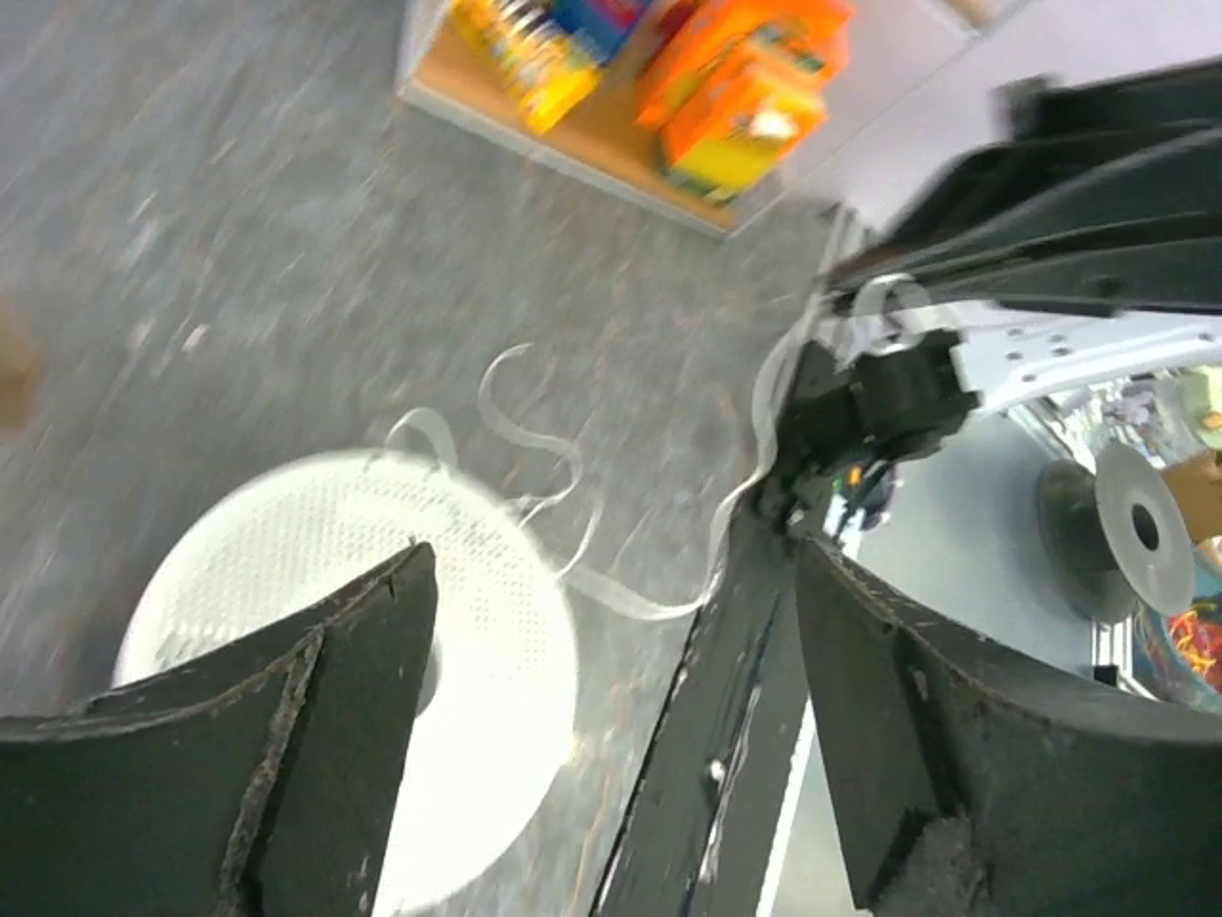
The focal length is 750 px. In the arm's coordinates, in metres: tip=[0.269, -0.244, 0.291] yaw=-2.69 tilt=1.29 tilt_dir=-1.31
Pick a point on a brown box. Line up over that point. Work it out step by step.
Brown box: pixel (20, 362)
Where the gripper would land: (314, 673)
Gap right in the picture ≈ -0.139 m
Gap up in the picture ≈ 0.108 m
Picture right, in the arm's axes = (cos(yaw), sin(yaw)) = (cos(-2.69), sin(-2.69)) = (-0.900, -0.436)
Picture up, in the arm's axes = (-sin(yaw), cos(yaw)) = (0.436, -0.900)
Move = gap right × picture right + gap up × picture up = -0.139 × (-0.900, -0.436) + 0.108 × (0.436, -0.900) = (0.172, -0.037) m
Goal = tip + move = (0.269, -0.244) + (0.172, -0.037) = (0.441, -0.281) m
Length of the move = √(0.172² + (-0.037)²) = 0.176 m
Already lined up (within 0.02 m)? 0.176 ≥ 0.02, so no
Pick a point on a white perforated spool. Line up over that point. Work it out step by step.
White perforated spool: pixel (312, 524)
Where the gripper would land: (314, 673)
Gap right in the picture ≈ -0.022 m
Gap up in the picture ≈ 0.058 m
Picture right, in the arm's axes = (cos(yaw), sin(yaw)) = (cos(-2.69), sin(-2.69)) = (-0.900, -0.436)
Picture up, in the arm's axes = (-sin(yaw), cos(yaw)) = (0.436, -0.900)
Move = gap right × picture right + gap up × picture up = -0.022 × (-0.900, -0.436) + 0.058 × (0.436, -0.900) = (0.045, -0.043) m
Goal = tip + move = (0.269, -0.244) + (0.045, -0.043) = (0.314, -0.287) m
Length of the move = √(0.045² + (-0.043)²) = 0.062 m
Already lined up (within 0.02 m)? 0.062 ≥ 0.02, so no
